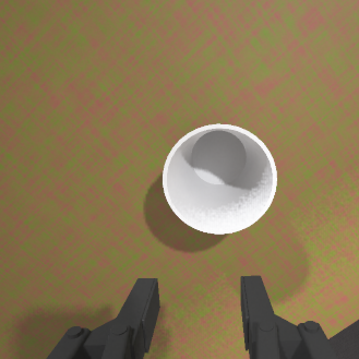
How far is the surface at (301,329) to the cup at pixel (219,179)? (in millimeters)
240 mm
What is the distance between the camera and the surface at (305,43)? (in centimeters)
30.2 cm
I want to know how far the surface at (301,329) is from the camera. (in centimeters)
10.6 cm
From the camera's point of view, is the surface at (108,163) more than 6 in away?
yes
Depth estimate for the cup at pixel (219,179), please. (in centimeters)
34.1 cm
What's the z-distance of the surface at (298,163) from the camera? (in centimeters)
33.2 cm
